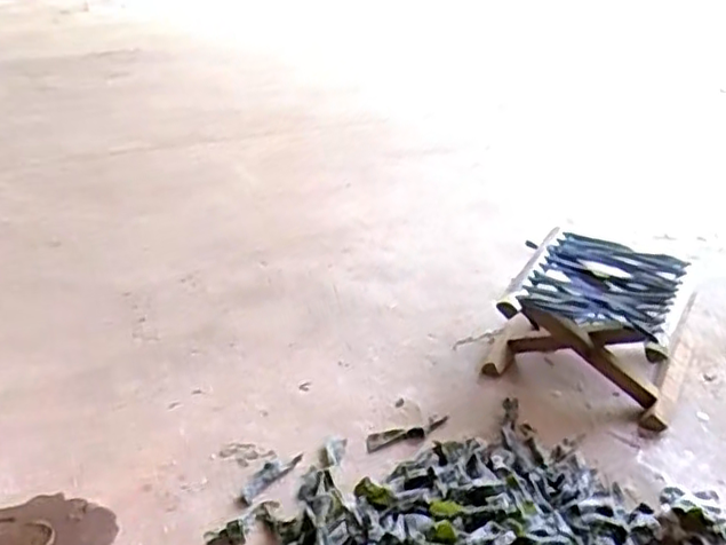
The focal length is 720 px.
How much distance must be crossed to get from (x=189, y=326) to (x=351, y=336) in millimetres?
260

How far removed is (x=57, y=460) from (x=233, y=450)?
21.8cm

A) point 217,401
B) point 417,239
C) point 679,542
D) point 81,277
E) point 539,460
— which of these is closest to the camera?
point 679,542

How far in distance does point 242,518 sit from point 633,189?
58.23 inches

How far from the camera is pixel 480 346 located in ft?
3.65

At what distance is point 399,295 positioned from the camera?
123.8 centimetres

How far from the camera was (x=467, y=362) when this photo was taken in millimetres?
1091

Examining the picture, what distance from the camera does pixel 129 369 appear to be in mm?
1045

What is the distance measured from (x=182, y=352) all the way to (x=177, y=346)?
0.02 m

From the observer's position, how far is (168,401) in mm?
1001

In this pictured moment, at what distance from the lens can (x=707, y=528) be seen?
0.81 meters

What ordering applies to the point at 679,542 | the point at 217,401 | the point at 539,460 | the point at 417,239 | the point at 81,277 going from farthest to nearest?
the point at 417,239, the point at 81,277, the point at 217,401, the point at 539,460, the point at 679,542

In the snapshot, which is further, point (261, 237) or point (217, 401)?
point (261, 237)

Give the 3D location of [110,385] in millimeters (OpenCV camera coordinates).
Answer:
(-352, 157, 1011)

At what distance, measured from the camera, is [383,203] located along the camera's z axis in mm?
1568

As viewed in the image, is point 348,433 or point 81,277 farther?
point 81,277

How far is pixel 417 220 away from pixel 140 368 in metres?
0.66

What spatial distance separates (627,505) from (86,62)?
1.95m

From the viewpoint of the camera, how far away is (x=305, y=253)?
135.3 cm

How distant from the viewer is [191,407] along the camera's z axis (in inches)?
39.06

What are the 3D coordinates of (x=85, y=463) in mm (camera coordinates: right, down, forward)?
(-342, 234, 893)

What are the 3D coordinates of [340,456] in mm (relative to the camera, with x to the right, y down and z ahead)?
(-29, 229, 905)
